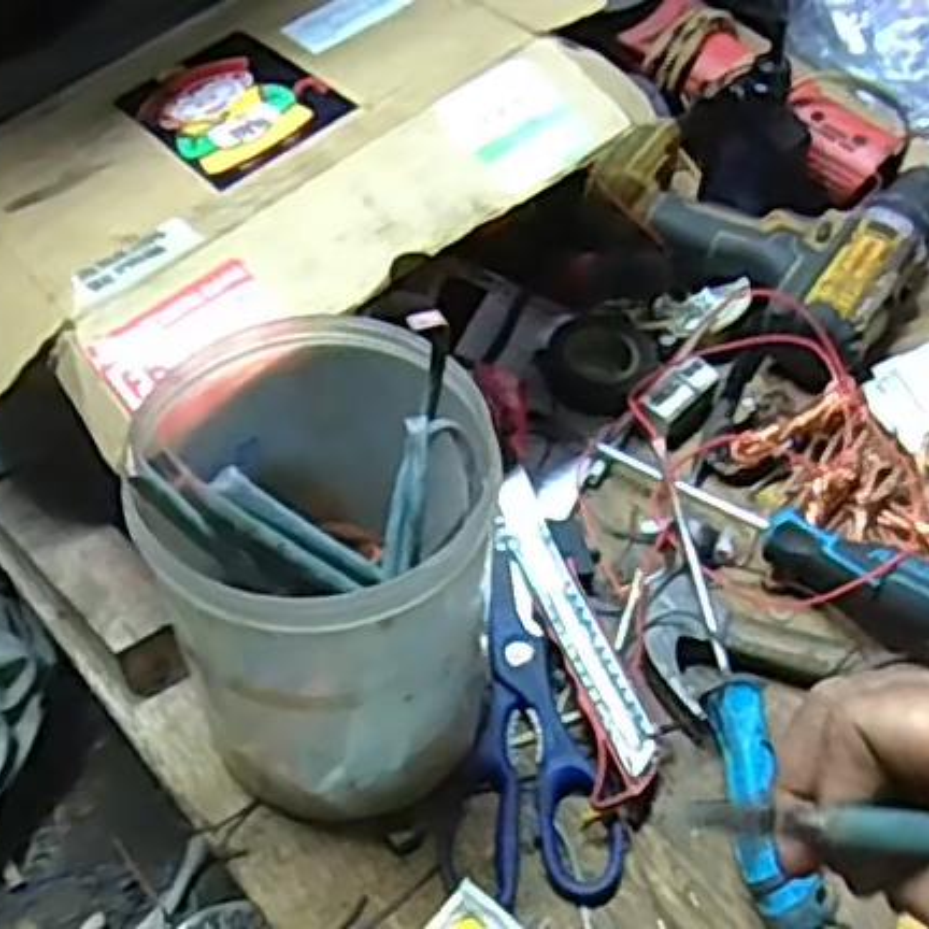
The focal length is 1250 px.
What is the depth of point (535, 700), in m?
0.57
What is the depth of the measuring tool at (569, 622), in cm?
59.6
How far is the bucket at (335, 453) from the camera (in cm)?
51.3
